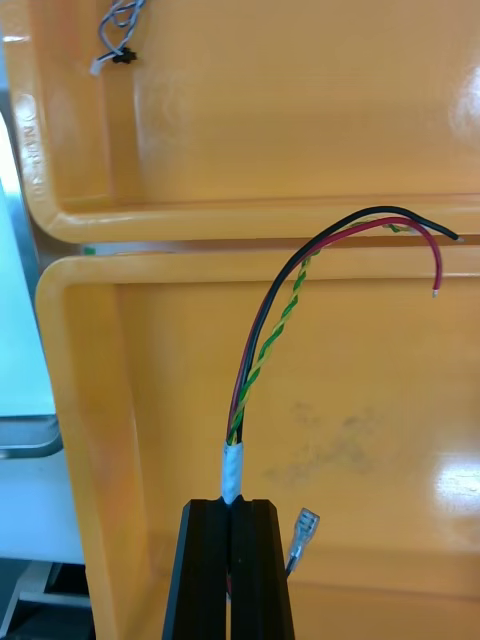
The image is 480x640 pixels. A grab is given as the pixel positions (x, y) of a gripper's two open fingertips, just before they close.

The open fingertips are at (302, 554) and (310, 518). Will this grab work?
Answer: No

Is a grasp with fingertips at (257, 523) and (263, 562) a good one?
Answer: No

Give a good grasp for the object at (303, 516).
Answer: [[287, 516], [327, 502]]

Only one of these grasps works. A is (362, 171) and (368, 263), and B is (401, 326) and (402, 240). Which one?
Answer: A

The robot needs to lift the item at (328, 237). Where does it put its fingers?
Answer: [[362, 181], [366, 255]]

